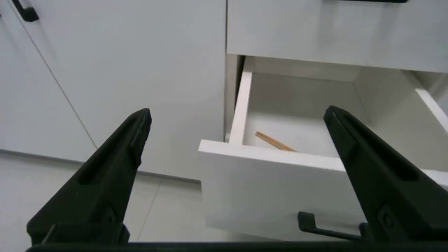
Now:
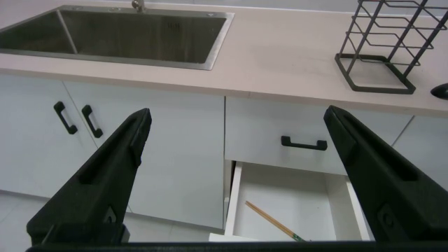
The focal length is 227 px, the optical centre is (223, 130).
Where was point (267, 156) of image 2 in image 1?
[292, 38]
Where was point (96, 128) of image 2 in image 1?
[25, 7]
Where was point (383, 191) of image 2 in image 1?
on the gripper
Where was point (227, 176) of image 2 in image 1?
[230, 88]
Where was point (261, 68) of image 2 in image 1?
out of view
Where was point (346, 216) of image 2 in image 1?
[415, 136]
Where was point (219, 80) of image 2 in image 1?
out of view
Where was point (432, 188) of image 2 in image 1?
on the gripper
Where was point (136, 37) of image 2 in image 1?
out of view
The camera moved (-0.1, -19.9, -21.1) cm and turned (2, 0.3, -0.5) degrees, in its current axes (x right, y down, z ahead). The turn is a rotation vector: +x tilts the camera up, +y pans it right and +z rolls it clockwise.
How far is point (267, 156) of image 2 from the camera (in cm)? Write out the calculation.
In image 1: (292, 38)
Lens distortion: small
With the camera's turn undone = (292, 38) rotated by (-2, -0.3, 0.5) degrees = (291, 48)
Shift in y = 48 - 156 = -108 px
Pixels from centre = 48 - 130 = -82 px
Depth = (focal length * move down - pixels from centre * move ahead) / shift = (227 * (-19.9) - (-82) * (-21.1)) / (-108) = (-4517.3 - 1730.2) / (-108) = -6247.5 / (-108) = 57.8 cm
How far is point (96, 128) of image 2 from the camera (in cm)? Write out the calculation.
In image 1: (25, 7)
Lens distortion: small
With the camera's turn undone = (25, 7) rotated by (-2, -0.3, 0.5) degrees = (28, 15)
Shift in y = 15 - 128 = -113 px
Pixels from centre = 15 - 130 = -115 px
Depth = (focal length * move down - pixels from centre * move ahead) / shift = (227 * (-19.9) - (-115) * (-21.1)) / (-113) = (-4517.3 - 2426.5) / (-113) = -6943.8 / (-113) = 61.4 cm
